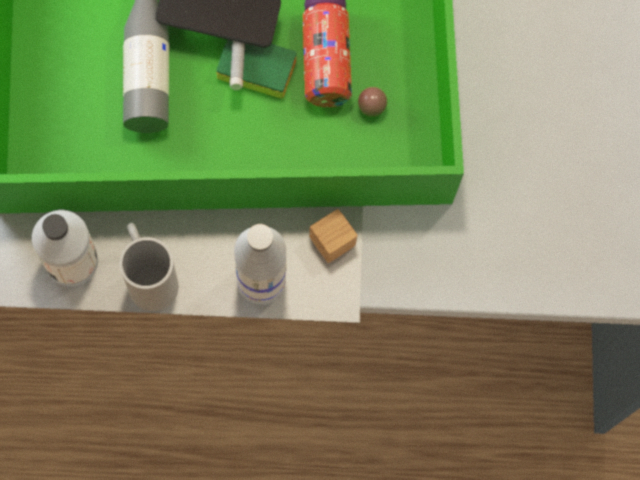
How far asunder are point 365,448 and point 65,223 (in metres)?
1.060

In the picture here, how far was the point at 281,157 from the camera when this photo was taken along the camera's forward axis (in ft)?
6.158

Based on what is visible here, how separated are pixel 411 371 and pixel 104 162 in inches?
37.65

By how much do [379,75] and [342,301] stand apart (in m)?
0.323

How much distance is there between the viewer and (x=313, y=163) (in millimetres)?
1876

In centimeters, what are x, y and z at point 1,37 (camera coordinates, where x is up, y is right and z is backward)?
(26.5, -41.7, -183.8)

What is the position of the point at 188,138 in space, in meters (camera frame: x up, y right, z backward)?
(0.136, -0.176, -1.881)

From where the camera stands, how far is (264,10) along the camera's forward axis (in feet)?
6.172

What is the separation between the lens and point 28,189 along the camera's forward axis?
1758 mm

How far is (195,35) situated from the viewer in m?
1.926

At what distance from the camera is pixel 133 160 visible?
73.59 inches

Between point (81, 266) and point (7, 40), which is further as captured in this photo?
point (7, 40)

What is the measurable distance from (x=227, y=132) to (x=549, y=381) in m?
1.017

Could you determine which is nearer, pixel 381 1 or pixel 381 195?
pixel 381 195

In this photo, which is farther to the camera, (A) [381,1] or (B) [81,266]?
(A) [381,1]

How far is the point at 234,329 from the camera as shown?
2643 millimetres

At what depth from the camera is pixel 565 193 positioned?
1879 millimetres
